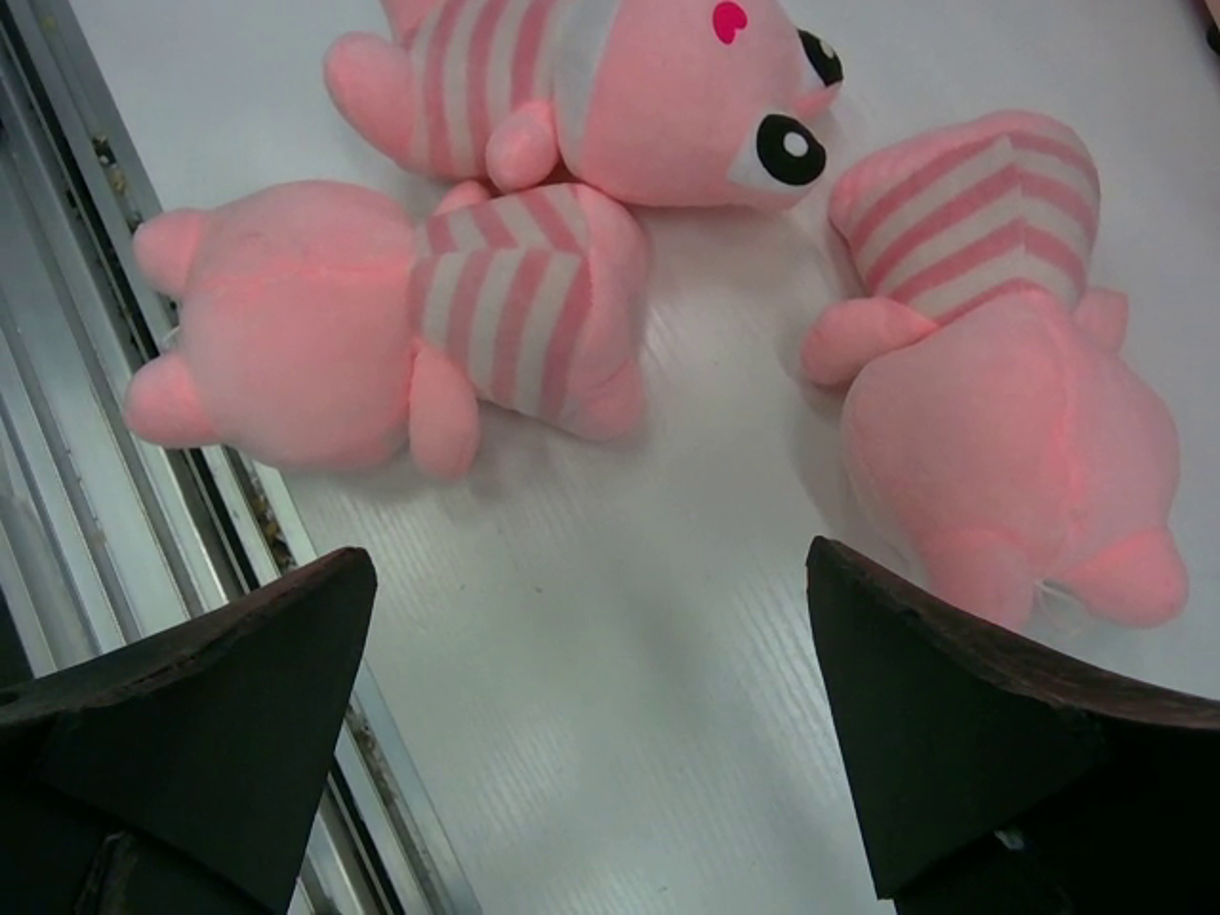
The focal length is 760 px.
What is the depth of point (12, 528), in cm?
33.1
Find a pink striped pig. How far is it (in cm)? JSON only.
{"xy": [675, 103], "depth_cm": 26.2}
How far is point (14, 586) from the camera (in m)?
0.33
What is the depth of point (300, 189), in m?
0.28
